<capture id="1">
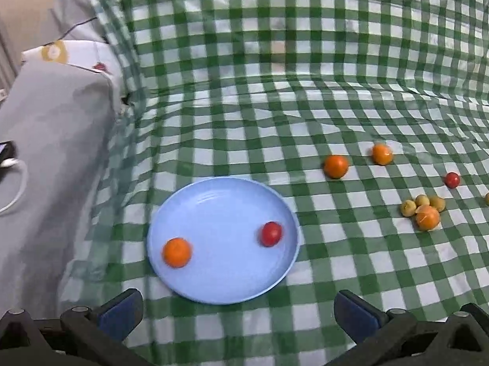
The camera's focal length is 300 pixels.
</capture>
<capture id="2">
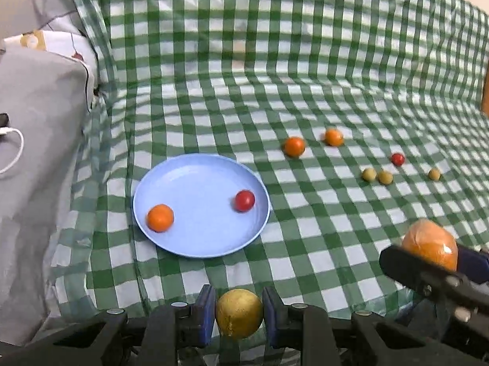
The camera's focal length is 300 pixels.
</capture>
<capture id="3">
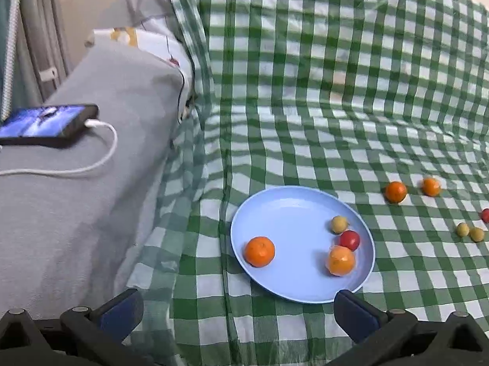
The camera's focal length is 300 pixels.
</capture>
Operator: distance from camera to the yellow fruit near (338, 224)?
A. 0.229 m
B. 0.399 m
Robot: B
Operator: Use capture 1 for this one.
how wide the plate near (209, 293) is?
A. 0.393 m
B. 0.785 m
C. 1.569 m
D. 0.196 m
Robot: D
